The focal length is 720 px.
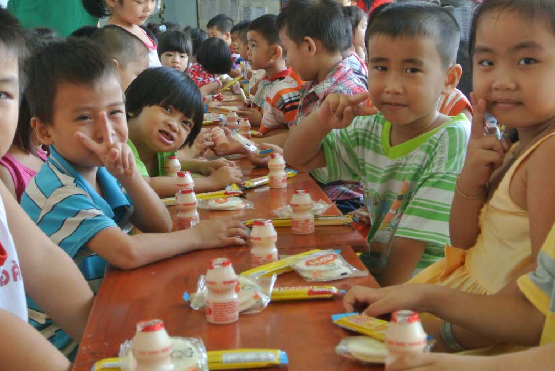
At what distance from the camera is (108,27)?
3.34 m

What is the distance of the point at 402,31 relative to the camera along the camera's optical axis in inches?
78.8

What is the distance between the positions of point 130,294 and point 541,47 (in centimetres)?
96

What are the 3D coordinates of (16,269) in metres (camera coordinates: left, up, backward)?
(0.51, -0.17, -1.40)

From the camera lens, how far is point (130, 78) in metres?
3.33

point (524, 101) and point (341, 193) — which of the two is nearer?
point (524, 101)

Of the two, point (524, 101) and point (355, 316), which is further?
point (524, 101)

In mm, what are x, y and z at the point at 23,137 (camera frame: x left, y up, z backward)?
(790, 148, -2206)

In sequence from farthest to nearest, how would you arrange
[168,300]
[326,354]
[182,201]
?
[182,201] → [168,300] → [326,354]

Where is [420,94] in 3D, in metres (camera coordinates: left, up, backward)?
(-0.39, 0.25, -1.99)

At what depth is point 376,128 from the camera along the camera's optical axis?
86.6 inches

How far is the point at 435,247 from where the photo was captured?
6.23ft

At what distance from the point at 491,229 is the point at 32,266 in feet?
3.13

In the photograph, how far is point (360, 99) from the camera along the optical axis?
215 centimetres

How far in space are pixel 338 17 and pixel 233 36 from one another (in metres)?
6.41

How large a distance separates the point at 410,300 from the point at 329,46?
84.0 inches

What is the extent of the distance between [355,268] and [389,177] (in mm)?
755

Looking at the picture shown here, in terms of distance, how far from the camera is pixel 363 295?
1.20m

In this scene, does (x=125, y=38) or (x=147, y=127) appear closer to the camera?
(x=147, y=127)

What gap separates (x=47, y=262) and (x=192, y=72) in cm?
515

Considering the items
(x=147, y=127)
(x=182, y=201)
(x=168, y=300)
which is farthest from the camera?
(x=147, y=127)

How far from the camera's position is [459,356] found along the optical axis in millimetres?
945

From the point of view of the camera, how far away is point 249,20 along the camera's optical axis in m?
11.5
